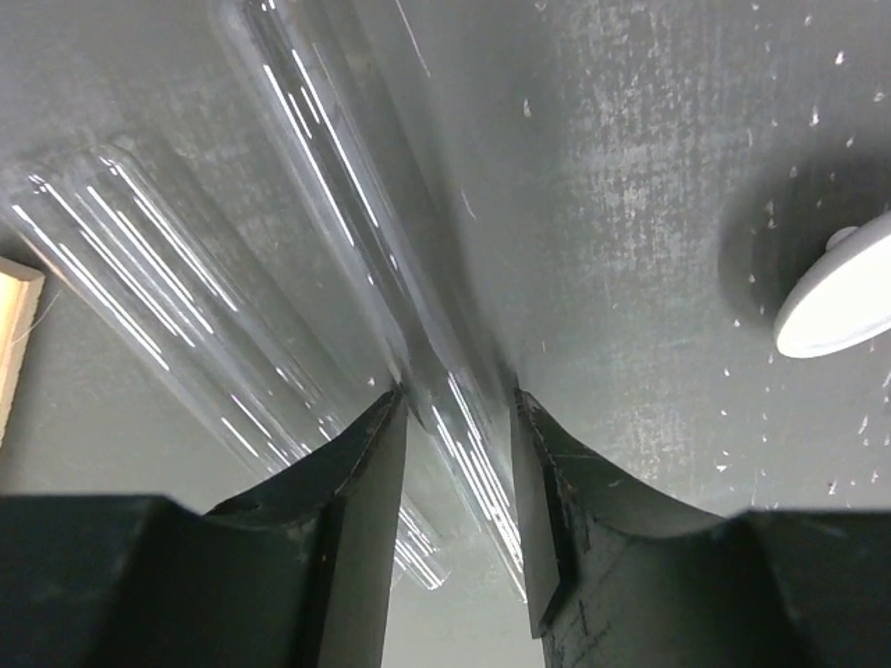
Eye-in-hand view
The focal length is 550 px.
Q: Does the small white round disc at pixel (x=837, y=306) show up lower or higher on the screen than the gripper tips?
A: higher
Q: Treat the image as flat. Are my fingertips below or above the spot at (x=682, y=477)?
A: above
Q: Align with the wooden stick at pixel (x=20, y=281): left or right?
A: left
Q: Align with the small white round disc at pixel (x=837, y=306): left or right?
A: right
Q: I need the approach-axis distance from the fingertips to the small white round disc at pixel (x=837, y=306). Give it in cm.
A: around 0.5 cm
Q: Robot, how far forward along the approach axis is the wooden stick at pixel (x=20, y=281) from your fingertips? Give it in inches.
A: around 0.2 in
